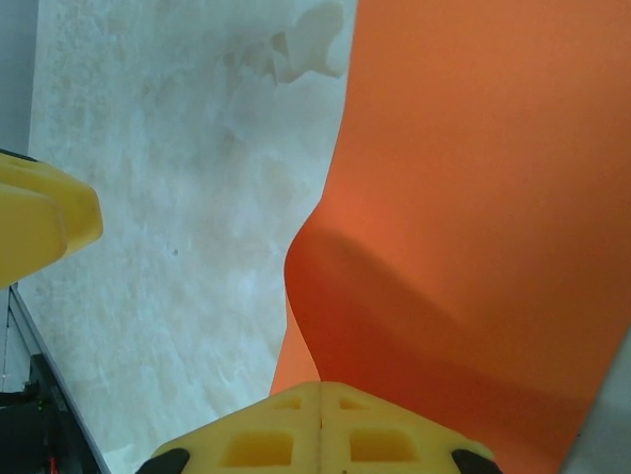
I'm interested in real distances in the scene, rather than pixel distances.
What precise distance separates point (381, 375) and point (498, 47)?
0.09m

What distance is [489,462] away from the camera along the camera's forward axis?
2.30 inches

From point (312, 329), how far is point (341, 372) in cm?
1.9

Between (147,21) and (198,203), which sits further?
(147,21)

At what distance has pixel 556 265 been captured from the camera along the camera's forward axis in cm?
9.1

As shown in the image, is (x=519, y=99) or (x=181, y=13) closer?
(x=519, y=99)

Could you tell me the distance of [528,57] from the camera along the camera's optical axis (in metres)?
0.10

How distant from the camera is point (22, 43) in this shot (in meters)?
0.52

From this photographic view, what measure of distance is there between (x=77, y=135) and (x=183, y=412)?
275 mm

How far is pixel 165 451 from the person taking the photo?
0.206ft

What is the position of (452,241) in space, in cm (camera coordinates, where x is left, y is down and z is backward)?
(-3.6, 0.1, -10.9)

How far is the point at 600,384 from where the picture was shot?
85 millimetres

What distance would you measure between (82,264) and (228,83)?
235mm

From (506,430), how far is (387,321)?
0.04 meters

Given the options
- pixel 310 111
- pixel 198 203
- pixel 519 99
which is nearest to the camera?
pixel 519 99

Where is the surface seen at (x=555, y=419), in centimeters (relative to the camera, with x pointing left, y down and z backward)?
(-5.3, 4.0, -9.0)

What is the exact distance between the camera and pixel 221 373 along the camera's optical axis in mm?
190

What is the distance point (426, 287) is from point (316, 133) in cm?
6.9

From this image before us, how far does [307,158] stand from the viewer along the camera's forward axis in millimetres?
153

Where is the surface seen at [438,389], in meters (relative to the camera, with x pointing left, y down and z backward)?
(-0.033, 0.041, -0.111)

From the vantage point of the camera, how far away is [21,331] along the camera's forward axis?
0.52m

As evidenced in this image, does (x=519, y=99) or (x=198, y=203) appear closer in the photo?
(x=519, y=99)

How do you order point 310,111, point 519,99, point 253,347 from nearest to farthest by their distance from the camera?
point 519,99, point 310,111, point 253,347
